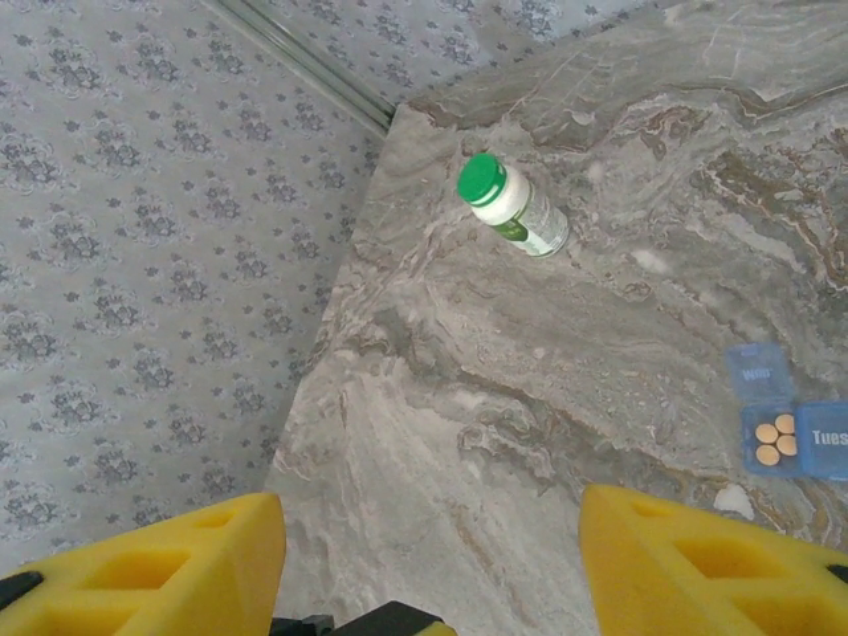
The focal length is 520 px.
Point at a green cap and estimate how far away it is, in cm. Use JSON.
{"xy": [481, 182], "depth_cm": 40.4}
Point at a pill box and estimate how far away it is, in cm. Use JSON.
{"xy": [758, 367], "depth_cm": 32.0}
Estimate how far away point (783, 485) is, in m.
0.292
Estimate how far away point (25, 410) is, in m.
0.548
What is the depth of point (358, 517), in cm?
52.7
